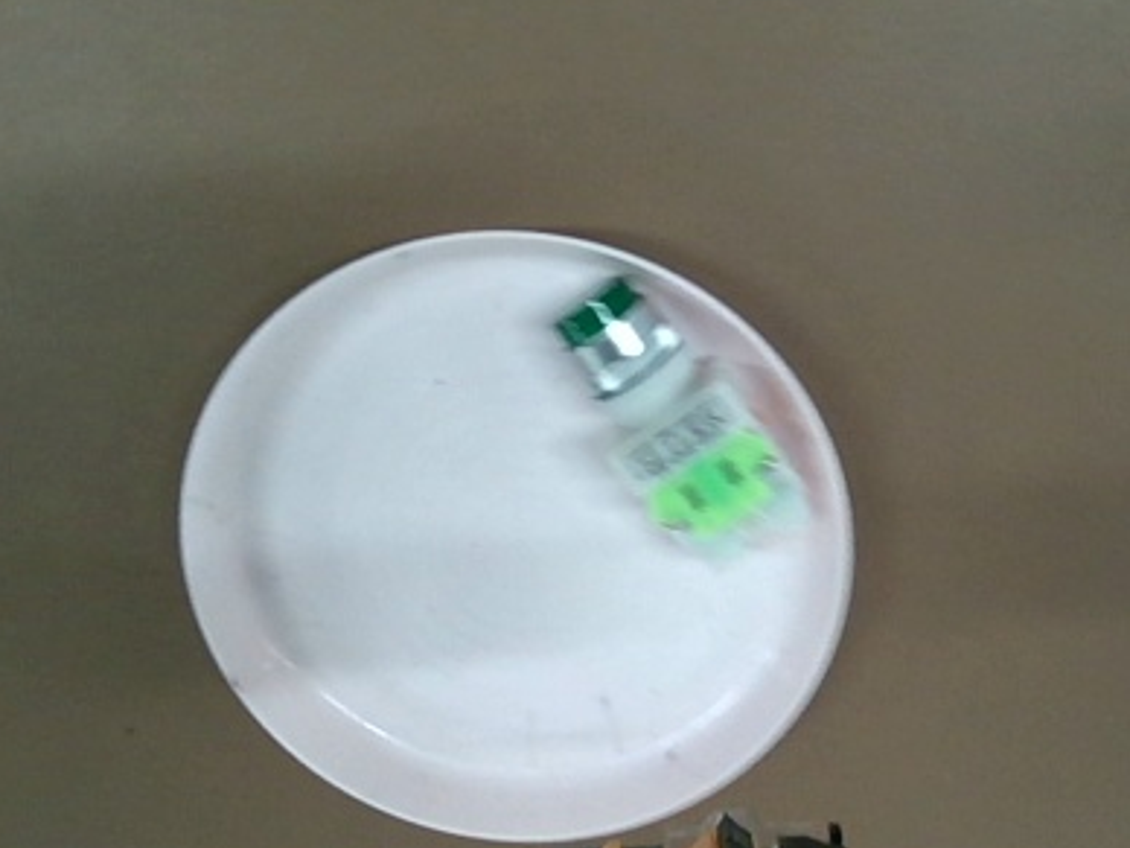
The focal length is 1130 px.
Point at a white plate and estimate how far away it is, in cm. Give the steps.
Position in the image: (441, 598)
Edge pixels: (188, 470), (845, 602)
Size in the image = √((845 - 188)² + (602 - 470)²) = 670 px
Actual size ≈ 18.6 cm
Depth = focal length · actual size / size in the image = 1130 · 18.6 / 670 = 31.4 cm
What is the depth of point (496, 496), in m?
0.325
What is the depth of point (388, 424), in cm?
31.6
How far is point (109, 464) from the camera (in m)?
0.321
